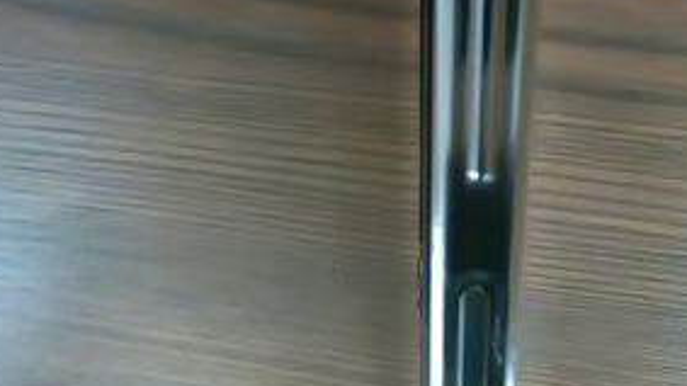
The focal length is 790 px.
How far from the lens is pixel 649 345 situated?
15.0cm

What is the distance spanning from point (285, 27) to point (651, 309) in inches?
3.49

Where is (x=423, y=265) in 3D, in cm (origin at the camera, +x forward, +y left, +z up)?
(15.2, -1.6, -1.4)

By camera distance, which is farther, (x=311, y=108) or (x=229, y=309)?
(x=229, y=309)

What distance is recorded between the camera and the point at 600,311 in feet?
0.494

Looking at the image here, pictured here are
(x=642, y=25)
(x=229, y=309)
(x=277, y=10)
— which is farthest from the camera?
(x=229, y=309)

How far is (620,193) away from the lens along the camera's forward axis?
142 mm

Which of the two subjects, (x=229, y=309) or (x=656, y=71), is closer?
(x=656, y=71)

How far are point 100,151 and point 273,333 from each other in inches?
2.05

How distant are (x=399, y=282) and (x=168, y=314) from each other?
0.055m

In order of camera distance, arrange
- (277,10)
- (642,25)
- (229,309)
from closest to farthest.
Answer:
(642,25)
(277,10)
(229,309)

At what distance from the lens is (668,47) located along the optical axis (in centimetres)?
13.1

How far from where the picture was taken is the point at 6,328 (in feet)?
0.658

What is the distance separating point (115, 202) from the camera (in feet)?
0.585

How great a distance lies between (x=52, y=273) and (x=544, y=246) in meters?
0.112

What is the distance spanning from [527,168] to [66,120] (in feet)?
0.313

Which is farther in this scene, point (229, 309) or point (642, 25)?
point (229, 309)

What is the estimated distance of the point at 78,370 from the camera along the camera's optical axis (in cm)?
19.8

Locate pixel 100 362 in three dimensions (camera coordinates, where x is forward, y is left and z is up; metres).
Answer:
(0.195, 0.056, -0.040)

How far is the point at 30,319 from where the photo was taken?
0.646 feet

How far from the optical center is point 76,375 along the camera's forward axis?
0.199m

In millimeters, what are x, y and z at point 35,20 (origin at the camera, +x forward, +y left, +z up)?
(169, 59, 33)

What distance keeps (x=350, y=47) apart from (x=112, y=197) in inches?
2.50
